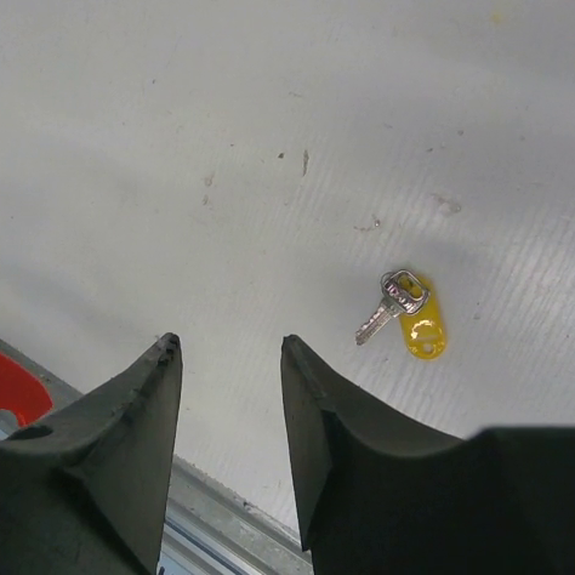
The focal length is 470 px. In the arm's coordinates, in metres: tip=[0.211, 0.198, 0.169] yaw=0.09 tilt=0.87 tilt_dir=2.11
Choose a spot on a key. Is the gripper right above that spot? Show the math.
Key: at (405, 295)
Going straight down, the gripper lands at: (347, 289)
Offset right in the picture ≈ 0.034 m
Offset up in the picture ≈ -0.001 m
Picture right, in the arm's axes = (cos(yaw), sin(yaw)) = (cos(0.09), sin(0.09)) = (0.996, 0.090)
Picture up, in the arm's axes = (-sin(yaw), cos(yaw)) = (-0.090, 0.996)
Move = offset right * picture right + offset up * picture up = 0.034 * (0.996, 0.090) + (-0.001) * (-0.090, 0.996) = (0.034, 0.002) m
Goal = tip + move = (0.211, 0.198) + (0.034, 0.002) = (0.245, 0.200) m
Length of the move = sqrt(0.034^2 + 0.002^2) = 0.034 m
Lined up (within 0.02 m)? 0.034 >= 0.02, so no
